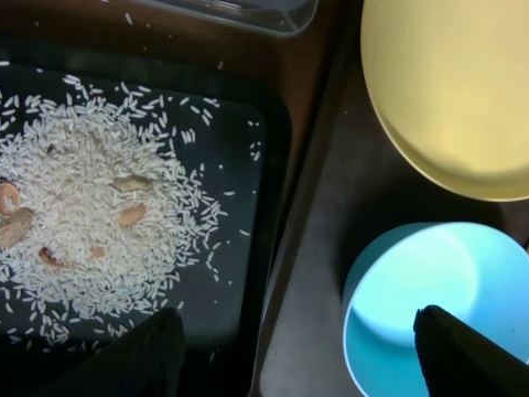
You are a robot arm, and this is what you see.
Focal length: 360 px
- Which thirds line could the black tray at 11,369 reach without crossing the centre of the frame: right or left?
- Left.
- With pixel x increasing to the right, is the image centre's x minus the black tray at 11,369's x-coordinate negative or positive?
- Positive.
